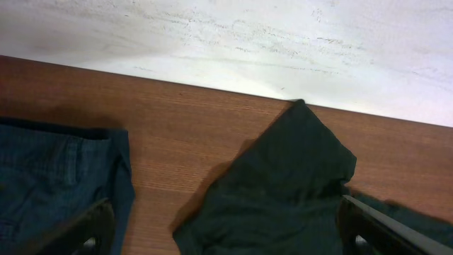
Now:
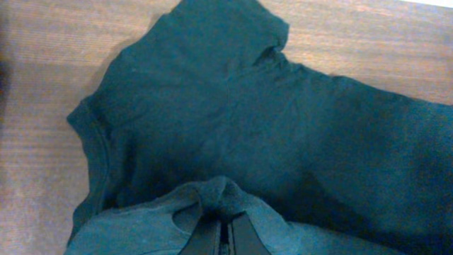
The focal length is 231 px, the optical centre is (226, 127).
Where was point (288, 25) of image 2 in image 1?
[356, 158]
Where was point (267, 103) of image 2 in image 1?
[330, 235]
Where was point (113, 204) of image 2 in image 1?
out of view
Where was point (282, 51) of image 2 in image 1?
[348, 184]
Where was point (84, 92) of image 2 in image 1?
[188, 217]
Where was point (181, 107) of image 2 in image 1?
[260, 235]
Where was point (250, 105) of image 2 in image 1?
[316, 237]
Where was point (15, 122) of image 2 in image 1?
[140, 239]
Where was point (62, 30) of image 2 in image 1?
[177, 161]
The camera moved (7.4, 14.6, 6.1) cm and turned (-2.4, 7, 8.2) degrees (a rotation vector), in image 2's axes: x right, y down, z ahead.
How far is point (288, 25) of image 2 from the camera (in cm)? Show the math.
Match in image 1: (356, 158)
Lens distortion: small
With the camera's turn undone = (356, 158) rotated by (2.4, -7, -8.2) degrees = (323, 131)
Shift in y = 131 − 25 = 106 px
Pixels from centre = 131 − 127 = 4 px
Depth = (focal length × move down − pixels from centre × move ahead) ÷ shift = (231 × 14.6 − 4 × 6.1) ÷ 106 = (3372.6 − 24.4) ÷ 106 = 3348.2 ÷ 106 = 31.6 cm
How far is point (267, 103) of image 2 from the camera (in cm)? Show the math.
Match in image 1: (330, 235)
Lens distortion: small
With the camera's turn undone = (330, 235) rotated by (2.4, -7, -8.2) degrees = (309, 206)
Shift in y = 206 − 103 = 103 px
Pixels from centre = 206 − 127 = 79 px
Depth = (focal length × move down − pixels from centre × move ahead) ÷ shift = (231 × 14.6 − 79 × 6.1) ÷ 103 = (3372.6 − 481.9) ÷ 103 = 2890.7 ÷ 103 = 28.1 cm
